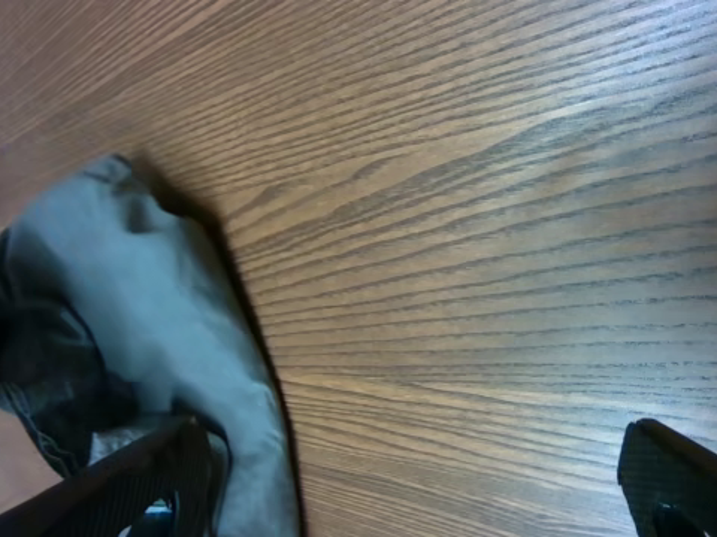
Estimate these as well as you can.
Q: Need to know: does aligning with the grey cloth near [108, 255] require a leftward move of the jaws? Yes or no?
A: yes
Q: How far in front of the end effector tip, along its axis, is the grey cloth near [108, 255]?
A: 8.5 inches
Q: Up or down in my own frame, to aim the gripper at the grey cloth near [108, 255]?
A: down
